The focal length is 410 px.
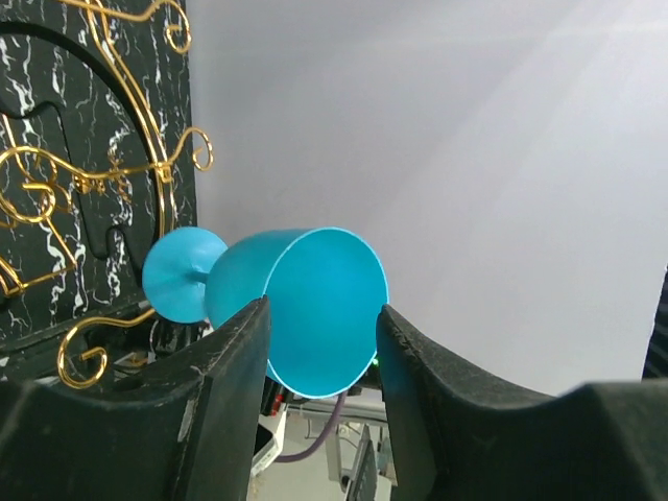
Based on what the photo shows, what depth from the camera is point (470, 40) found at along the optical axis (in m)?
0.765

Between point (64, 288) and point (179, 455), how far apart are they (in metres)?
0.640

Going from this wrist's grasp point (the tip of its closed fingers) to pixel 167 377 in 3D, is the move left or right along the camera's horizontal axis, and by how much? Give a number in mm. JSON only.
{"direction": "left", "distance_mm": 28}

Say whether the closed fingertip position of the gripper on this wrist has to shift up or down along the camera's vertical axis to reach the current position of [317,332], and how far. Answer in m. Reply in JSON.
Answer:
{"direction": "down", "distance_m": 0.027}

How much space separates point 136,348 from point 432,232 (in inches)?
23.71

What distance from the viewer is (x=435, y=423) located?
2.63 inches

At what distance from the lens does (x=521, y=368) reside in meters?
0.844

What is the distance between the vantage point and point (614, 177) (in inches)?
29.10

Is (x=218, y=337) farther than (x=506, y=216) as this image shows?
No

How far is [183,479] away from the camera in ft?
0.221

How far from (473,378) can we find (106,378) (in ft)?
2.421

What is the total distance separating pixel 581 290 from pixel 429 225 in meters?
0.317

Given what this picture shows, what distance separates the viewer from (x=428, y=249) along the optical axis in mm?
850

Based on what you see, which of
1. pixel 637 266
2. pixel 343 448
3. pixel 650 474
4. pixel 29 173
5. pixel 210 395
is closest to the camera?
pixel 650 474

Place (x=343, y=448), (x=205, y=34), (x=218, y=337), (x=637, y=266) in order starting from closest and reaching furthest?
1. (x=218, y=337)
2. (x=637, y=266)
3. (x=205, y=34)
4. (x=343, y=448)

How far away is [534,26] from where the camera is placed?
2.403 ft

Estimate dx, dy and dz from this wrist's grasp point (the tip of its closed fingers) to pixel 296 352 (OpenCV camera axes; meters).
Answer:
(-0.015, 0.036, 0.080)

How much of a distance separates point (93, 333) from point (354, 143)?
0.595 metres

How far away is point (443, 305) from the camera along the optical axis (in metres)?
0.862

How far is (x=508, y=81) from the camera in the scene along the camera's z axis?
757 mm

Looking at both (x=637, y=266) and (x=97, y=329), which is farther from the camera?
(x=637, y=266)

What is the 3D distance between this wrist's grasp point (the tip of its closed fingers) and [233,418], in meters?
0.062

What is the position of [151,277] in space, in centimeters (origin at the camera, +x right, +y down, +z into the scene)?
(-12.7, 1.7, 29.7)

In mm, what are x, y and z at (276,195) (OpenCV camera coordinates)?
(-113, -129, 916)

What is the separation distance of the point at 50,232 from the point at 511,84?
80.8 centimetres

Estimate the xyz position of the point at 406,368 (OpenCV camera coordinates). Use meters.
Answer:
(0.018, 0.026, 0.090)

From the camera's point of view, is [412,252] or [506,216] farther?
[412,252]
